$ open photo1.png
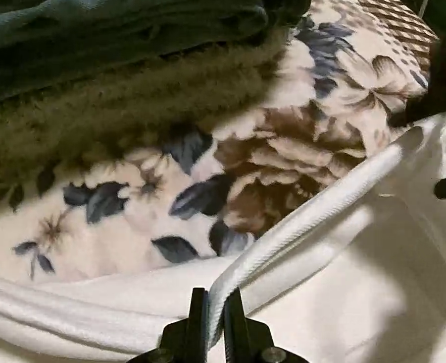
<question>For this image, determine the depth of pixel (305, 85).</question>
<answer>32.1 centimetres</answer>
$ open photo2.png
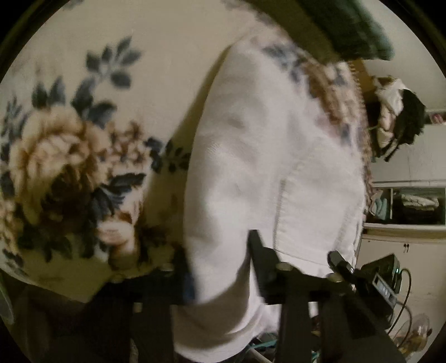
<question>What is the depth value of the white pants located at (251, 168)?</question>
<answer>14.2 centimetres</answer>
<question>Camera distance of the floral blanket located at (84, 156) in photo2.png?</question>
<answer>11.5 centimetres</answer>
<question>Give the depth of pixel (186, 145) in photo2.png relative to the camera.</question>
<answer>16.5 centimetres</answer>
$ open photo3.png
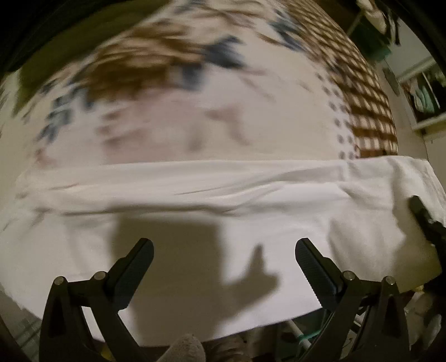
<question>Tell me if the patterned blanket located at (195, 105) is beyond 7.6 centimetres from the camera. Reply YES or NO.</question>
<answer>YES</answer>
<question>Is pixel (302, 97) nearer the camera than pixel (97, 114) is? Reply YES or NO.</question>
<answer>NO</answer>
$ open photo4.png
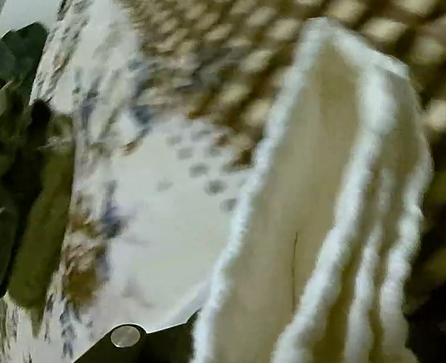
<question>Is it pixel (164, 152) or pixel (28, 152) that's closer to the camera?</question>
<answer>pixel (164, 152)</answer>
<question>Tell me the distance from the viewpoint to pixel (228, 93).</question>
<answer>33.7 centimetres</answer>
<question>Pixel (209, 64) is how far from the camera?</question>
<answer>36.9 centimetres</answer>
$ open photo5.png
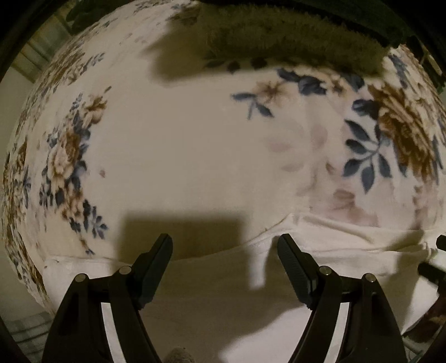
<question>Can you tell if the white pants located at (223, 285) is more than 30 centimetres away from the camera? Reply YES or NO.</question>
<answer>NO</answer>
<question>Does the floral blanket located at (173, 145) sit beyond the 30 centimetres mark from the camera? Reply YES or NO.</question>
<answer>NO</answer>
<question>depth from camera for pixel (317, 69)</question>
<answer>16.1 centimetres</answer>
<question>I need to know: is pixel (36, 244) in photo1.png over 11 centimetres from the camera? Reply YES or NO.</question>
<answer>YES</answer>
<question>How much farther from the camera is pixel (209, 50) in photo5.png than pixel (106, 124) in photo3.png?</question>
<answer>2.9 centimetres</answer>
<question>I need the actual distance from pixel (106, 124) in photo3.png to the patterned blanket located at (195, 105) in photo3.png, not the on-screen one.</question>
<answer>10.5 centimetres</answer>
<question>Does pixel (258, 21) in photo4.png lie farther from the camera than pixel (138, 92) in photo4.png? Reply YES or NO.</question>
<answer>NO</answer>
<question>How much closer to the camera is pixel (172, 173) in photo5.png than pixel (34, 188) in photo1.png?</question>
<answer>11.0 centimetres</answer>
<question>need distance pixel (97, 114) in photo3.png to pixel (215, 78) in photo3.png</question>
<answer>14.8 centimetres</answer>
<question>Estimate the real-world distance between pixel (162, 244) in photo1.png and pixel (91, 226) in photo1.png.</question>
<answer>6.9 centimetres</answer>
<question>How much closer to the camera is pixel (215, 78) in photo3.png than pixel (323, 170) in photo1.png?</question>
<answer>12.1 centimetres</answer>
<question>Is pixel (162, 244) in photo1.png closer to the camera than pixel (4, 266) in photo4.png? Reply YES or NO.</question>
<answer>YES</answer>
